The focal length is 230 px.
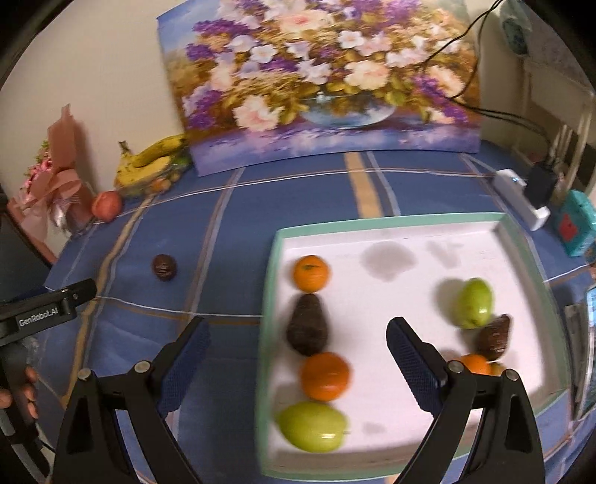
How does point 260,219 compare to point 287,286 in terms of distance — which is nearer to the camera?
point 287,286

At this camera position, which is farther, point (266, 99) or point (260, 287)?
point (266, 99)

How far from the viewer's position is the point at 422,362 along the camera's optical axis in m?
0.070

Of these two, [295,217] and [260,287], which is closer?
[260,287]

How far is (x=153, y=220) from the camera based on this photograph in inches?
13.91

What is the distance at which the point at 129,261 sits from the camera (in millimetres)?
300

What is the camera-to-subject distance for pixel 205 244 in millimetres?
286

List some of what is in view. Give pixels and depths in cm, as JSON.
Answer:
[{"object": "tray", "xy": [385, 310], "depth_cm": 19.1}]

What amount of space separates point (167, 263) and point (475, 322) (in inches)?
13.01

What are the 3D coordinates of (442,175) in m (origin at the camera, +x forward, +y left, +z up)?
(0.293, -0.231, 0.127)

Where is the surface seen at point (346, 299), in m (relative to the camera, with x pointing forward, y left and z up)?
(0.205, -0.046, -0.041)

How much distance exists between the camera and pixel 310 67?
0.276m

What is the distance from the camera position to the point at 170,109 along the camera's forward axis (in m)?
0.375

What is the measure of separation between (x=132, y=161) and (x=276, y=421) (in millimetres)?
571

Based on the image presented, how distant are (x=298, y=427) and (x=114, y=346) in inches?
10.15

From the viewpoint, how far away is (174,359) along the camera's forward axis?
7.1 cm

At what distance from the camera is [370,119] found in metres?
0.326

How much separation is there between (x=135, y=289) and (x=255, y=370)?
217 millimetres
